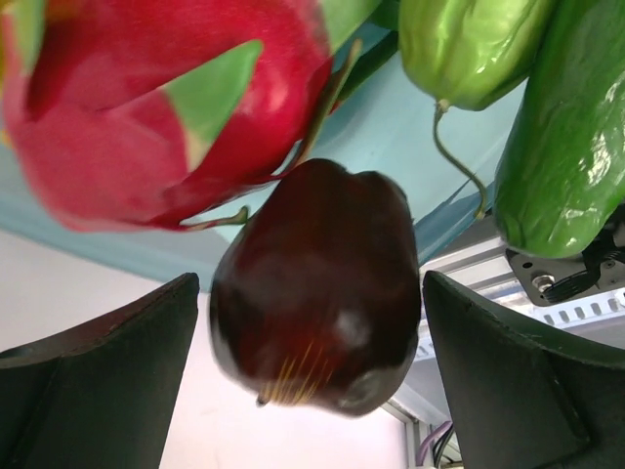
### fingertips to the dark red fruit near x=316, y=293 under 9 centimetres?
yes

